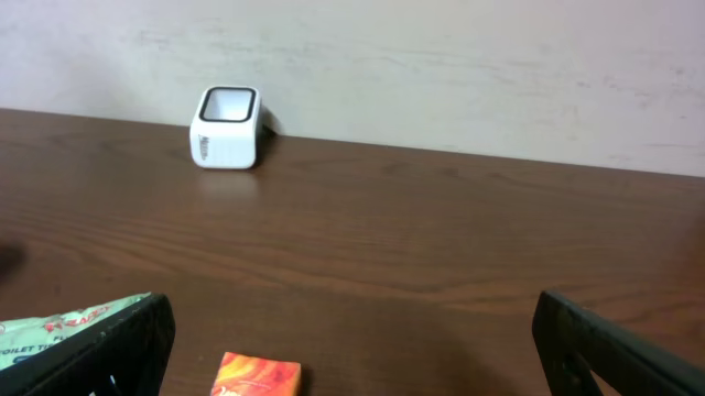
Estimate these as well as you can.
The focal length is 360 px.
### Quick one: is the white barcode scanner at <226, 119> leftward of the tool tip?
yep

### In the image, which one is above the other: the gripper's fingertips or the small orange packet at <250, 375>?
the gripper's fingertips

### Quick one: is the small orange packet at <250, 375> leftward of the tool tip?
yep

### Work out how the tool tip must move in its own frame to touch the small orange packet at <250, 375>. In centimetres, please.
6.1 to the left, 11.8 down, 7.9 forward

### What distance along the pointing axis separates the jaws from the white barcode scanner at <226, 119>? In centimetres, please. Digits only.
41.4

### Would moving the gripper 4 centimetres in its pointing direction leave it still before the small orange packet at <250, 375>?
yep

